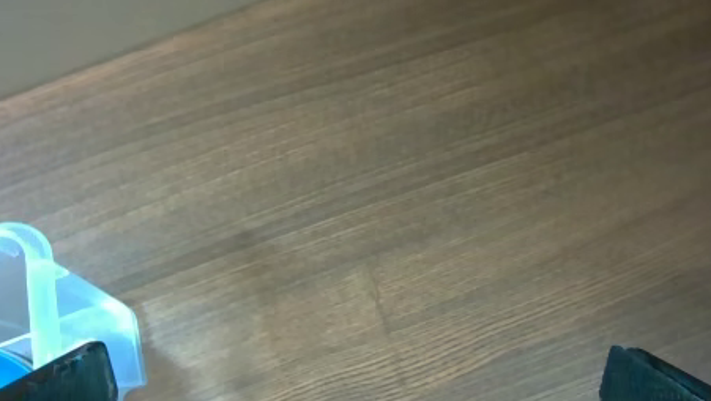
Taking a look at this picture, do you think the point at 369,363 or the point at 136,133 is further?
the point at 136,133

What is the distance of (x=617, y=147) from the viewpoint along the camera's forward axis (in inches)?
16.16

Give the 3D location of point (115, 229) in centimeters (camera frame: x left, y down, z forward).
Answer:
(19.9, 2.4, 43.0)

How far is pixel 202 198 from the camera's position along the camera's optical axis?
1.419 feet

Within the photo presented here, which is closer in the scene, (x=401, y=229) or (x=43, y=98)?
(x=401, y=229)

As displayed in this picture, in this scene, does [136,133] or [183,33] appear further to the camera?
[183,33]

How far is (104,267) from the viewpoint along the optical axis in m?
0.419

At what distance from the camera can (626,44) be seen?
0.445 m

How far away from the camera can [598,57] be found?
44.3 centimetres

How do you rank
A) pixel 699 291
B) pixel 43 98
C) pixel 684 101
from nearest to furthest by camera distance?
pixel 699 291, pixel 684 101, pixel 43 98

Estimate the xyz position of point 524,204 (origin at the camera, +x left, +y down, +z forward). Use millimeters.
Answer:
(-134, 3, 401)

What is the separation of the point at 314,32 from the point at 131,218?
0.772 ft

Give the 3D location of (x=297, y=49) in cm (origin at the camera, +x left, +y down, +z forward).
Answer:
(5.5, -14.2, 47.9)

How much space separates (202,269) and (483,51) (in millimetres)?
307

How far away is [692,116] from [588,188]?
115mm

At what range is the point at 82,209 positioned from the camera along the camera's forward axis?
44.1cm

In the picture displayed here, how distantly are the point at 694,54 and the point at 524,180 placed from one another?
0.654 feet

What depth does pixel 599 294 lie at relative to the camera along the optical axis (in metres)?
0.370

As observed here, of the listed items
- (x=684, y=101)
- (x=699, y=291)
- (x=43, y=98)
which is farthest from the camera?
(x=43, y=98)

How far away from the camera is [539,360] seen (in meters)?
0.358

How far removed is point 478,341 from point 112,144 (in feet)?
1.160

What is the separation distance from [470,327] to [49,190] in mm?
373

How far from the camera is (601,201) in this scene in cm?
39.6
